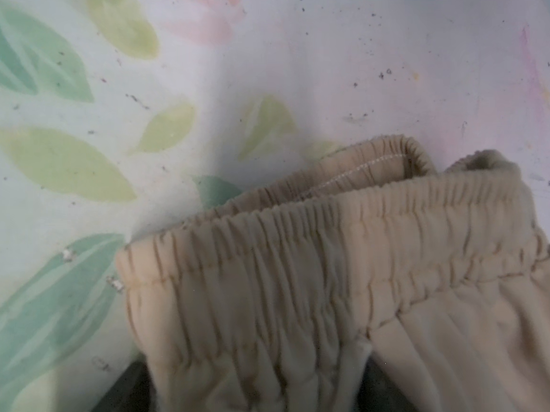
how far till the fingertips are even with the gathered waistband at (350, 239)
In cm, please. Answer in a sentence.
In the gripper's forward direction, the gap from the tips to the gathered waistband at (350, 239) measures 2.5 cm.
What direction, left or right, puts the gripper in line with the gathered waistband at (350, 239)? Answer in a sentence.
Aligning the TCP with the gathered waistband at (350, 239) requires a shift to the right.
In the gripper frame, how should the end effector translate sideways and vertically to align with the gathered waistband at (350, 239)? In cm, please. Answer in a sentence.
To line the gripper up with the gathered waistband at (350, 239) in its own frame, it should move 3.6 cm to the right and 2.6 cm up.
